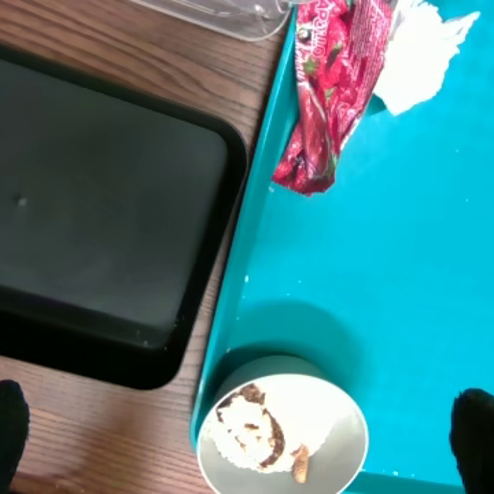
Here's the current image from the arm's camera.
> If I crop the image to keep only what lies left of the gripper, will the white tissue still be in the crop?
no
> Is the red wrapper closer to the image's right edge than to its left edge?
yes
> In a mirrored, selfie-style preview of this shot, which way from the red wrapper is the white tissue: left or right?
left
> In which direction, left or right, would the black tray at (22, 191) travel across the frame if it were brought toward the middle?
right
